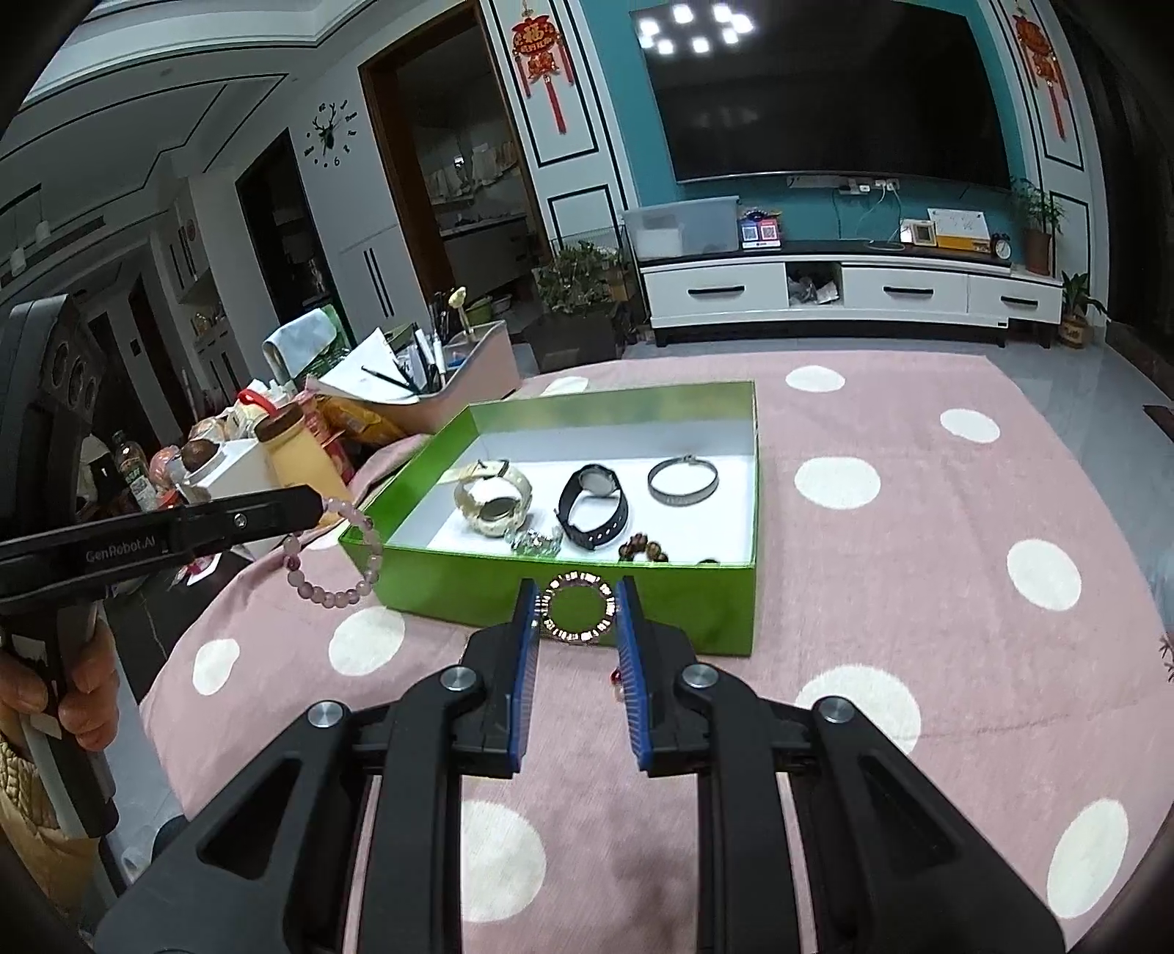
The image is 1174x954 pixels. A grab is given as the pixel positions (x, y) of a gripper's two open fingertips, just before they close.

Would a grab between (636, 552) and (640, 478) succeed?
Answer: No

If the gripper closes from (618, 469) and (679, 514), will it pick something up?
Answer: No

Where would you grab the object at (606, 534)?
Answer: [[547, 528], [638, 502]]

